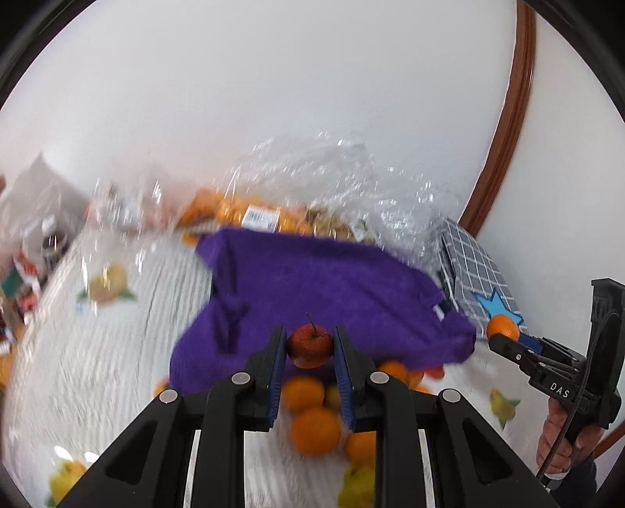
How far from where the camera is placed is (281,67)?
1.059 ft

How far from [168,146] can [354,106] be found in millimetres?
381

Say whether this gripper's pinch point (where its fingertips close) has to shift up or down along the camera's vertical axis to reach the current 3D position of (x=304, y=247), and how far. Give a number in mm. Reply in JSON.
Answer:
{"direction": "up", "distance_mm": 70}

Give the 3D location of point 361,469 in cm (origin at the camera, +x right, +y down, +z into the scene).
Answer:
(4.5, 16.9, 14.9)

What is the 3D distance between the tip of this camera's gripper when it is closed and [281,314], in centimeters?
14.0

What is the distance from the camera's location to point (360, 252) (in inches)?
15.31

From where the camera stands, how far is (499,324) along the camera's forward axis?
18.1 centimetres

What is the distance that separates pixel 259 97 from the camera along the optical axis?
0.354 metres

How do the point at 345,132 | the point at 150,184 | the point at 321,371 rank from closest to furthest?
1. the point at 321,371
2. the point at 150,184
3. the point at 345,132

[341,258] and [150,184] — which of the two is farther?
[341,258]

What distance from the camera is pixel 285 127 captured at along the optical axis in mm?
405

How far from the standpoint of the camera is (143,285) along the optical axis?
9.40 inches

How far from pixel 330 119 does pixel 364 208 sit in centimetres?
20.0

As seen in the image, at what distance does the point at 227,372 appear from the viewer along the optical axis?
16.8 cm

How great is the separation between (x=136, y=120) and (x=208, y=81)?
0.156m

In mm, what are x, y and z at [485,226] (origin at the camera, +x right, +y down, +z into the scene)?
(569, -144, 612)

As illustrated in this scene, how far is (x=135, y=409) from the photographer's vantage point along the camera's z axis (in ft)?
0.440

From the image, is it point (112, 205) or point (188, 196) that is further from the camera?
point (188, 196)

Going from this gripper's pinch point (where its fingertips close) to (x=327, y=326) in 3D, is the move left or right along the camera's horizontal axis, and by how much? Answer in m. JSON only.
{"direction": "right", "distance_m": 0.022}

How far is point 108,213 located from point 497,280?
2.521 feet

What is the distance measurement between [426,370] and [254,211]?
35.5 centimetres

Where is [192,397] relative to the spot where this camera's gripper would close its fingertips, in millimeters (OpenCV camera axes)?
(-42, 11, -59)

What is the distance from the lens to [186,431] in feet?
0.202

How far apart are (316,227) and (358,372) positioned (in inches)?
14.26

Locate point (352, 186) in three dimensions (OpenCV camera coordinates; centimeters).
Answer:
(8.1, -15.9, 42.9)

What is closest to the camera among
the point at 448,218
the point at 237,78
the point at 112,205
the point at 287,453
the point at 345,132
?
the point at 287,453

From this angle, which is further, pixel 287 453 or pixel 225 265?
pixel 225 265
